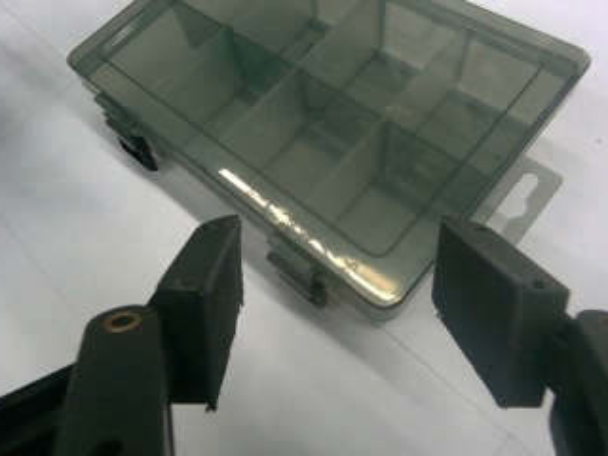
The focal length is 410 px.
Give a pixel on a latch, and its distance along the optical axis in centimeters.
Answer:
(299, 272), 15.8 centimeters

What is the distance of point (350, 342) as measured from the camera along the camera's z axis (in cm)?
17.7

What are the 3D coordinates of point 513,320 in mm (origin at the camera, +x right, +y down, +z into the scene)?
(37, 16, 73)

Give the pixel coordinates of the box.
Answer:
(327,124)

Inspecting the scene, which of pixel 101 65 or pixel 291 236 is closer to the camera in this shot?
pixel 291 236

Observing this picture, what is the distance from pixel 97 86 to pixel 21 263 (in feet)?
0.336

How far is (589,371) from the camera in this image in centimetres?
6.2

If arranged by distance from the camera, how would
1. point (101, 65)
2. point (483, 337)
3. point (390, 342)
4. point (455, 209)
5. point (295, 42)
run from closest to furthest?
point (483, 337), point (455, 209), point (390, 342), point (101, 65), point (295, 42)

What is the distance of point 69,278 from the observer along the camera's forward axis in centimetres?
20.8

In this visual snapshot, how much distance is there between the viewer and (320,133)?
0.218m

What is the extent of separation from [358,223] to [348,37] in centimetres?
9.2

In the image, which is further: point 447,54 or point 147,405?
point 447,54

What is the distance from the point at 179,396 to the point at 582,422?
6.5 centimetres

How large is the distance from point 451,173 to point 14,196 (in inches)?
9.23

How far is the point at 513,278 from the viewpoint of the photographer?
0.074 metres

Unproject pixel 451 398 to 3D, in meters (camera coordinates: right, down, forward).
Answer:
(0.059, 0.068, 0.164)

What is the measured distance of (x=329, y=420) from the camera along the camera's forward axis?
0.547 feet

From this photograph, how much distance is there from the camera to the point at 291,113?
20.2 cm

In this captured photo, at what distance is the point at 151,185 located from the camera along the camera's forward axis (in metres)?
0.224
